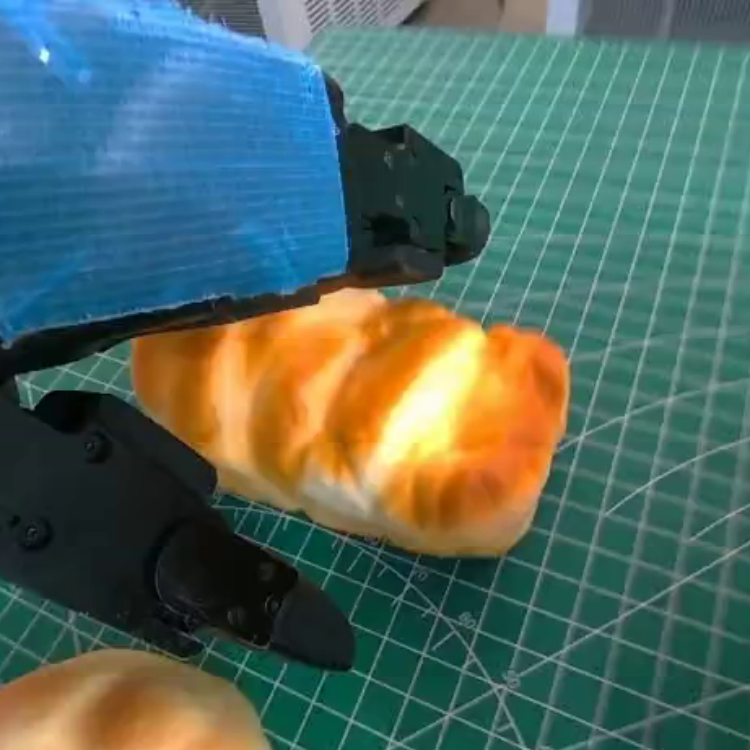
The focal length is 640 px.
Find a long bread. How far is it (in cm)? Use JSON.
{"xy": [360, 417], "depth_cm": 14.0}
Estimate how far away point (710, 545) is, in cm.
14.9
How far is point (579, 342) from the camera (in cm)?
19.0
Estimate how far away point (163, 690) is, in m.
0.115
